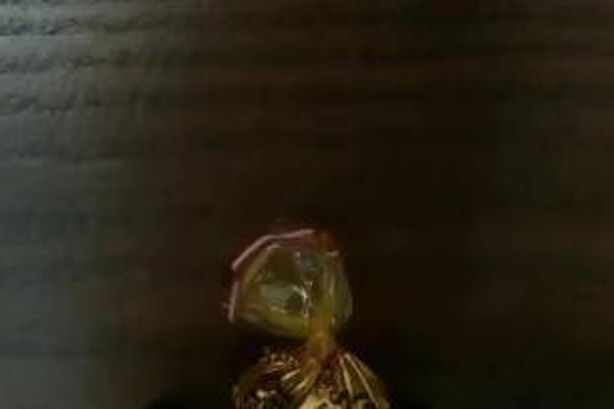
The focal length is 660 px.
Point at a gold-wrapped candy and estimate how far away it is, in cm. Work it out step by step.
Position in the image: (311, 403)
Edge pixels: (233, 395), (384, 386)
Span in pixels = sqrt((384 - 233)**2 + (395 - 386)**2) = 151 px
Actual span ~ 1.8 cm
Depth = focal length * actual span / span in pixels = 660 * 1.8 / 151 = 7.9 cm
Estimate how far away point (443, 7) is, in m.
0.078
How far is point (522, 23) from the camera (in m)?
0.079
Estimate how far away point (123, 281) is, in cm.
8.5
